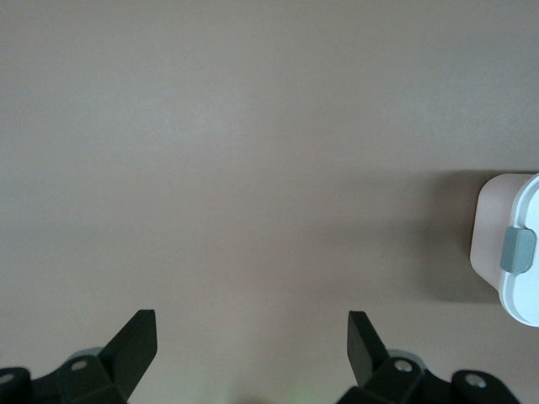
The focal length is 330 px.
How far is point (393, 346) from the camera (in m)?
0.66
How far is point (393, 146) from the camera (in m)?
0.58
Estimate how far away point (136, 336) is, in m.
0.13
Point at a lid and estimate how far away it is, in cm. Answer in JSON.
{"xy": [519, 284], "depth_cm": 46.2}
